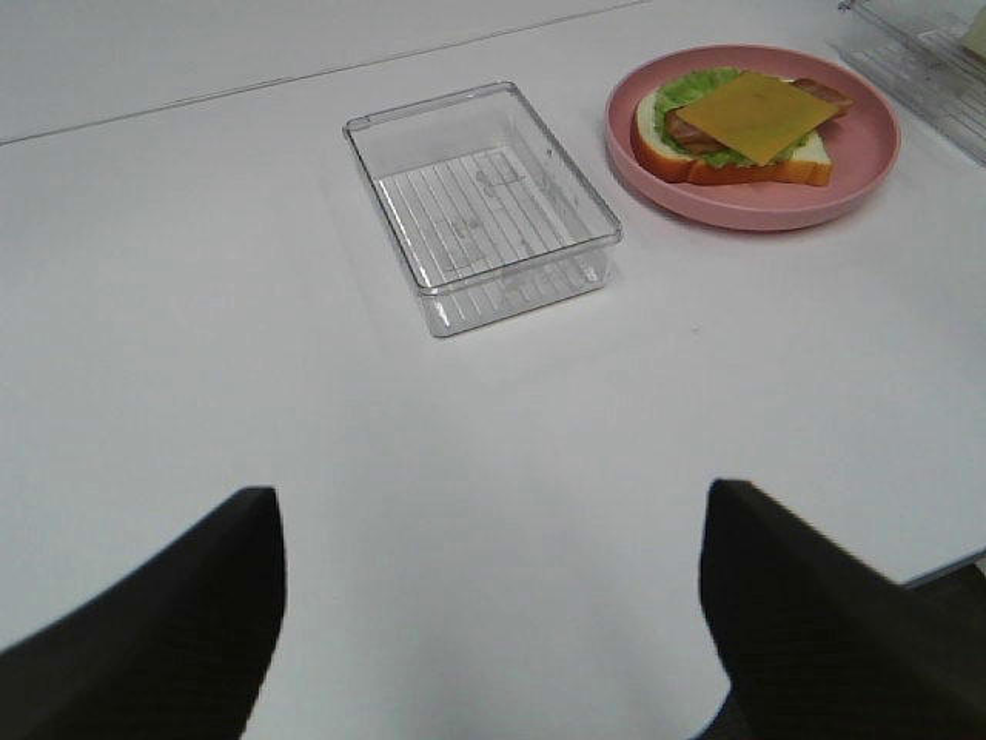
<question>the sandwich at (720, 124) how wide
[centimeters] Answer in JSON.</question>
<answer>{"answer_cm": 12.9}</answer>
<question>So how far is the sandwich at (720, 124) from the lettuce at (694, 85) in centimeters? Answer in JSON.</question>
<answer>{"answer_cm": 5.9}</answer>
